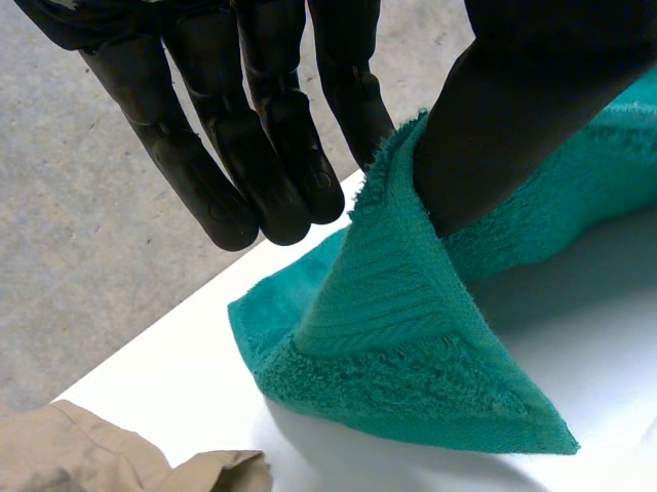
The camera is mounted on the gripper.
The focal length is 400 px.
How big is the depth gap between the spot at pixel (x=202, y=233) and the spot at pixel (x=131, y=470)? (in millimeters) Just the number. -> 331
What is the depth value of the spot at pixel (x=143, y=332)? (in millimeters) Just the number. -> 594
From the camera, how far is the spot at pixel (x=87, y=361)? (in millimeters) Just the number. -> 574
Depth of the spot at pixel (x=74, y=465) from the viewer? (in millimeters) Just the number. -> 296
